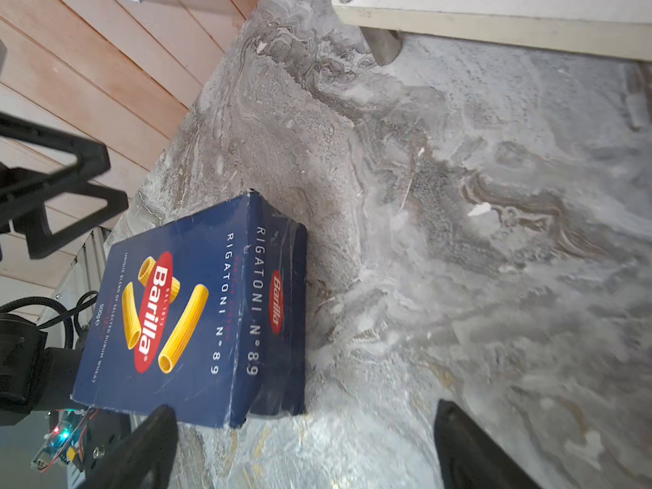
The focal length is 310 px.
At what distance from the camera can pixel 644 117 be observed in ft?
0.565

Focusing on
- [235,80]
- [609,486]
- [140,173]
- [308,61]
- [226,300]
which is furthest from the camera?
[140,173]

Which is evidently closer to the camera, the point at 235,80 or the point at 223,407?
the point at 223,407

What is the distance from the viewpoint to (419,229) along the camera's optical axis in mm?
214

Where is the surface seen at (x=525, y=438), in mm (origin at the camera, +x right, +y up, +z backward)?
(93, -85, -152)

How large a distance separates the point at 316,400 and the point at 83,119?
0.561 meters

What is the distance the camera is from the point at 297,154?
1.012 ft

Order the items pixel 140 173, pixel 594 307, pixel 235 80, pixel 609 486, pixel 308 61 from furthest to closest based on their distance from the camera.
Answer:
1. pixel 140 173
2. pixel 235 80
3. pixel 308 61
4. pixel 594 307
5. pixel 609 486

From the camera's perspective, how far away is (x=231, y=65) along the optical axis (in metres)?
0.466

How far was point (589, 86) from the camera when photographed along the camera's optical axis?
190 mm

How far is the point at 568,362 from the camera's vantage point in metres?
0.154

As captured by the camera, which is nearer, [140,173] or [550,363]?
[550,363]

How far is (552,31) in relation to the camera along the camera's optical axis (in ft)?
0.489

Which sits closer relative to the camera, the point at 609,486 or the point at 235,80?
the point at 609,486

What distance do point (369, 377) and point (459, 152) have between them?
0.154 m

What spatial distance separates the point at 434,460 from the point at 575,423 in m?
0.066

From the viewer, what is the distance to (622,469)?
5.30 inches

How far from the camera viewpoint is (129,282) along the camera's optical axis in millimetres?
259

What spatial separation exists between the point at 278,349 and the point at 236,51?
459 mm

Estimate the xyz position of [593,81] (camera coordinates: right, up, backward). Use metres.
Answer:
(0.153, 0.088, -0.191)

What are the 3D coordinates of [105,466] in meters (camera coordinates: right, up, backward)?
(-0.049, -0.047, -0.065)

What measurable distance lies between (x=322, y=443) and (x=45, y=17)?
2.004 feet

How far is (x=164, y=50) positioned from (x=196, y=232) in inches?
17.26
